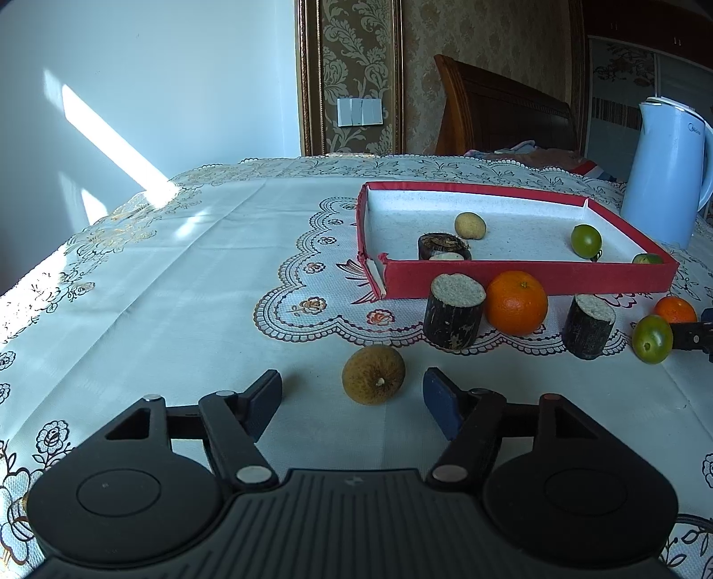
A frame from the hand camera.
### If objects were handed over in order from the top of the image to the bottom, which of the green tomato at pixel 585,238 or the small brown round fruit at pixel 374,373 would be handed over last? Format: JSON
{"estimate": "the small brown round fruit"}

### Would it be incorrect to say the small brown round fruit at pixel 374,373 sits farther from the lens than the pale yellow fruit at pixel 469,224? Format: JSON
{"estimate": "yes"}

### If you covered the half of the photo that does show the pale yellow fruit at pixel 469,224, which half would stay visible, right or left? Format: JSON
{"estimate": "left"}

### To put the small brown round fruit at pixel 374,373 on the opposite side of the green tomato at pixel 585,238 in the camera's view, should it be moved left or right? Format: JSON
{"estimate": "right"}

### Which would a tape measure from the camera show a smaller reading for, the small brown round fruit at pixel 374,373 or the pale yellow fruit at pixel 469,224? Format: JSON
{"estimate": "the small brown round fruit"}

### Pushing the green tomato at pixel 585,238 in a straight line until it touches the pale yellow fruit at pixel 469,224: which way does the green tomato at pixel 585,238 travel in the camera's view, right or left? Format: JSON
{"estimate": "left"}

